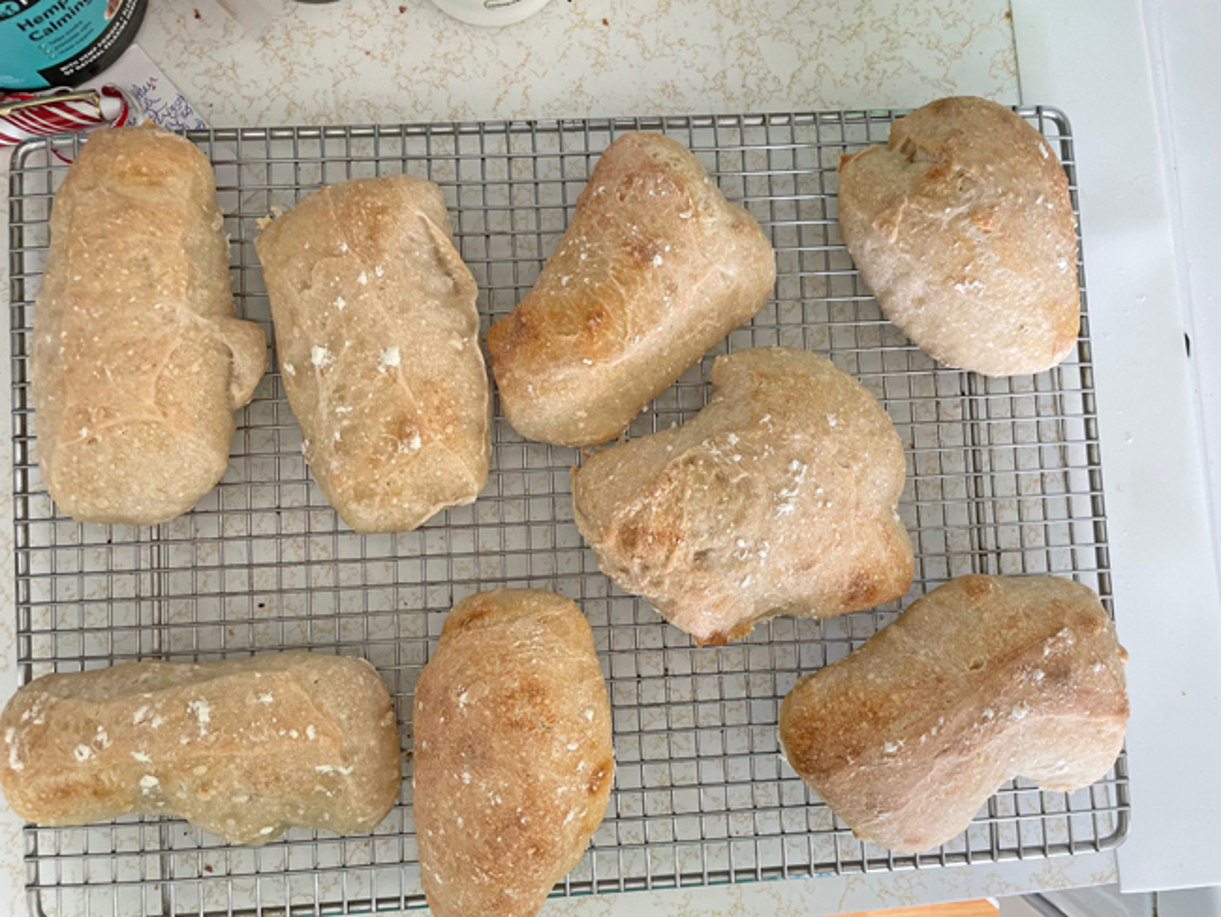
Question: quick check: the baked bread roll at (x=136, y=335) or the spot at (x=1158, y=557) closer to cam?
Answer: the baked bread roll at (x=136, y=335)

Question: Distance to the spot at (x=1105, y=228) exceeds distance to the spot at (x=814, y=466) by how much in centimetres?
Answer: about 7.0 cm

Question: What's the camera depth reading for the small round bread roll at (x=968, y=237) in centimetres?
Answer: about 47.9 cm

Question: Would you say the spot at (x=521, y=739) lies more than 94 cm from where the camera is?
Answer: no

Question: Straight-line distance, the baked bread roll at (x=136, y=335) to the small round bread roll at (x=968, y=237) in centimetres?
Answer: about 31.7 cm

